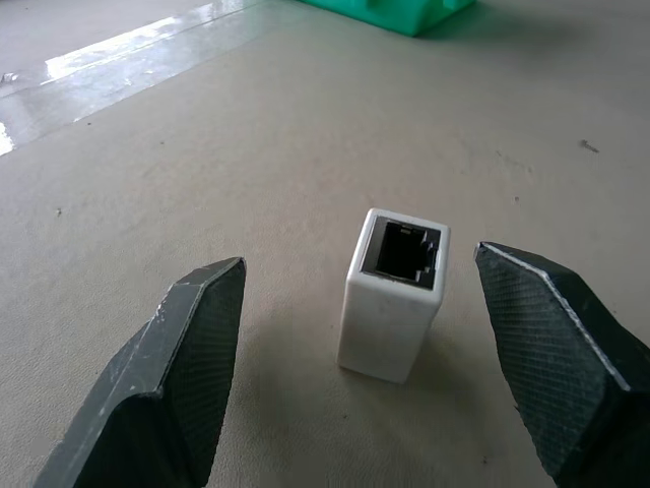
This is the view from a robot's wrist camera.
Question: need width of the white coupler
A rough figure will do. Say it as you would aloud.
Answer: nineteen millimetres

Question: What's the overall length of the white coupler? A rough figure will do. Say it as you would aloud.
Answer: forty millimetres

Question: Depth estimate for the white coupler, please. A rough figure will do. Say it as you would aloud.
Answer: seventy-seven millimetres

